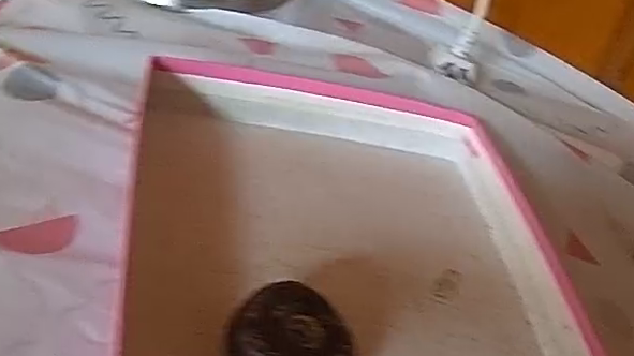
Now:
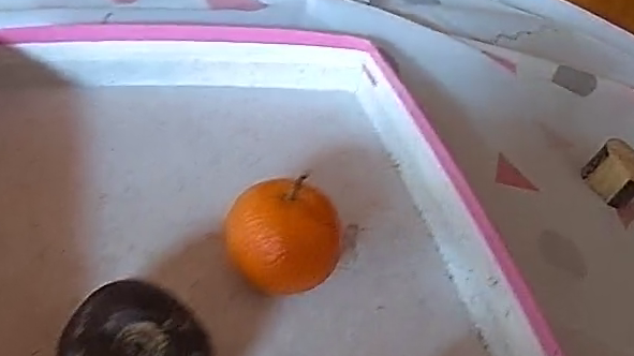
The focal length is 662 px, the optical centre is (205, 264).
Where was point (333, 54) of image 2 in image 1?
[442, 125]
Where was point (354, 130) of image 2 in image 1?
[455, 192]
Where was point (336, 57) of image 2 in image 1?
[444, 128]
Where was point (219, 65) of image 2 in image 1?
[347, 121]
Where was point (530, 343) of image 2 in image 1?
out of view
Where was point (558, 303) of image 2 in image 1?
out of view
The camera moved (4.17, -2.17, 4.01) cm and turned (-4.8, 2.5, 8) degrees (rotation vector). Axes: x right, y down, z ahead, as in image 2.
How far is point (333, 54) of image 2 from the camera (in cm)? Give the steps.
In image 1: (442, 125)
Lens distortion: too large to triangulate
Depth by eye ≈ 30.6 cm
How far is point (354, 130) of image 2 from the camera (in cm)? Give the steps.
In image 1: (455, 192)
Lens distortion: too large to triangulate
Depth by eye ≈ 30.0 cm
